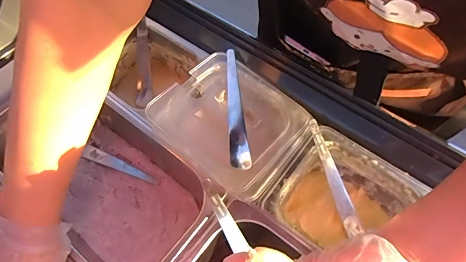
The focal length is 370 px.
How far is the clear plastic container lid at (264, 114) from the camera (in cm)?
49.7
